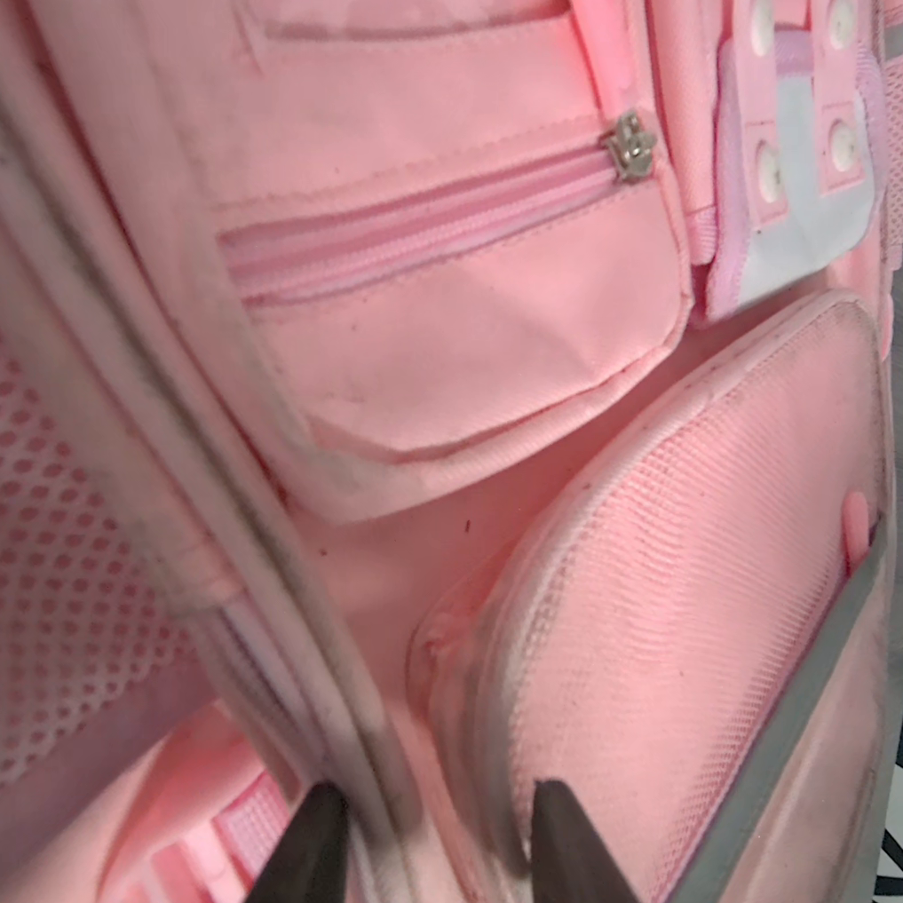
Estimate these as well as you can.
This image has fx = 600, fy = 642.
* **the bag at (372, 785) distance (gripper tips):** 14 mm
